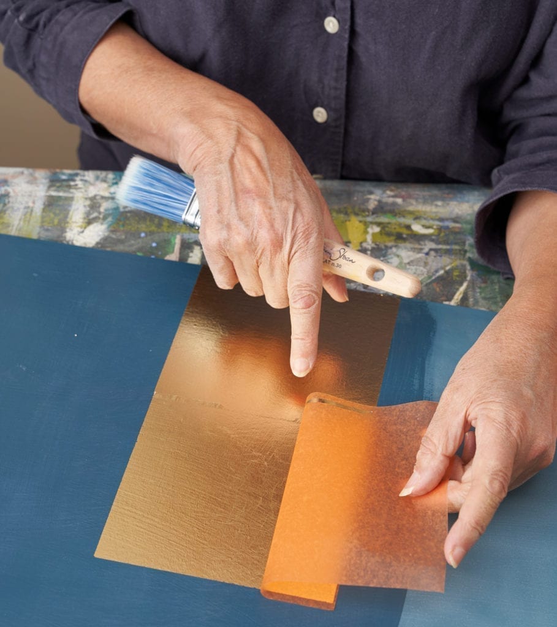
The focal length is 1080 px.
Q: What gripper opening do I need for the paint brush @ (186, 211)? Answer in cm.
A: around 2.7 cm
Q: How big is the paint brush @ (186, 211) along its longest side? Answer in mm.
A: around 198 mm
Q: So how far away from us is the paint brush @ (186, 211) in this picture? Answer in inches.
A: around 26.2 in
